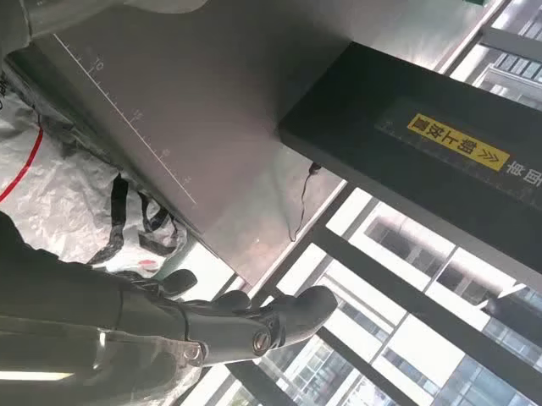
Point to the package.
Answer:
(63, 191)

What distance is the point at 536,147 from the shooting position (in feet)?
1.122

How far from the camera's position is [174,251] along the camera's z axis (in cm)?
51.6

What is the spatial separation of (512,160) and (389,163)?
0.102 meters

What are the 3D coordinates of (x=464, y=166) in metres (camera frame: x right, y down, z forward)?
(0.175, -0.033, 0.347)

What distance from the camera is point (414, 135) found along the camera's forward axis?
1.210ft

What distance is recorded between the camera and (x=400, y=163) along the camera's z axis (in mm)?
361

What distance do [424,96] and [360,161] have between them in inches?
3.82

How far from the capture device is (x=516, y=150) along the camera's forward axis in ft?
1.129

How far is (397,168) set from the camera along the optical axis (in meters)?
0.359

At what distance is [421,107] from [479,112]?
0.168 ft

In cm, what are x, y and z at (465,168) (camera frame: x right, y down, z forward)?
(17.5, -3.1, 34.7)

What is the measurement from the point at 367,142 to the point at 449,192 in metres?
0.089

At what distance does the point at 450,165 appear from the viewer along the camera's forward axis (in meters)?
0.351

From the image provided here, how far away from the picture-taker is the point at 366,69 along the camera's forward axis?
16.26 inches
